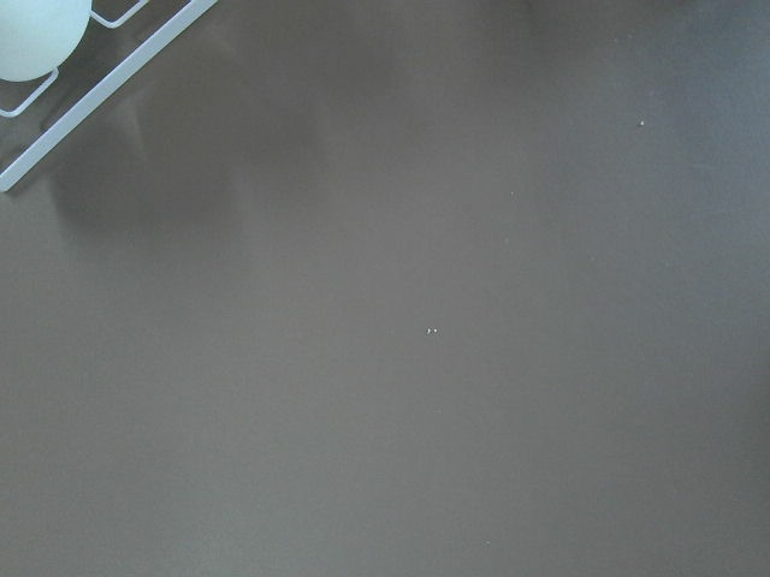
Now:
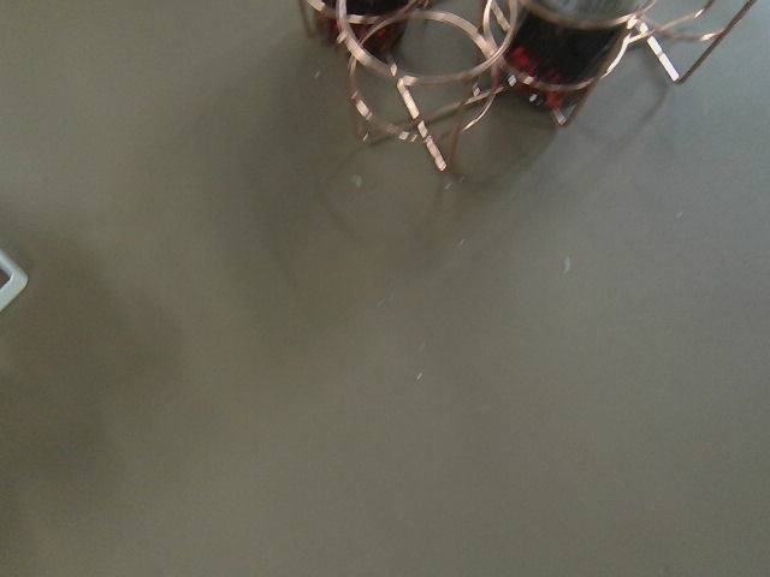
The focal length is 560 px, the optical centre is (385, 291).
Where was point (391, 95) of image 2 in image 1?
out of view
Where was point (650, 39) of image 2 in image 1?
out of view
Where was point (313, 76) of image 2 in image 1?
out of view
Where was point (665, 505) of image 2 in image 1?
out of view
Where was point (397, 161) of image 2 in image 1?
out of view
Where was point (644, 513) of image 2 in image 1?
out of view
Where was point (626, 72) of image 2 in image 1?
out of view
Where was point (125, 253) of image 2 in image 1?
out of view
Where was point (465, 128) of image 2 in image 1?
out of view
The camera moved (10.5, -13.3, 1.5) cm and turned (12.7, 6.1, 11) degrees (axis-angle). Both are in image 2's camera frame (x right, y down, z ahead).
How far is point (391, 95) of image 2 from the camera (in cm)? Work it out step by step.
Same point in image 1: out of view, so can't triangulate
Estimated depth ≈ 41.3 cm
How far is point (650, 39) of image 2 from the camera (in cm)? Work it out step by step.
Same point in image 1: out of view, so can't triangulate
Estimated depth ≈ 42.1 cm
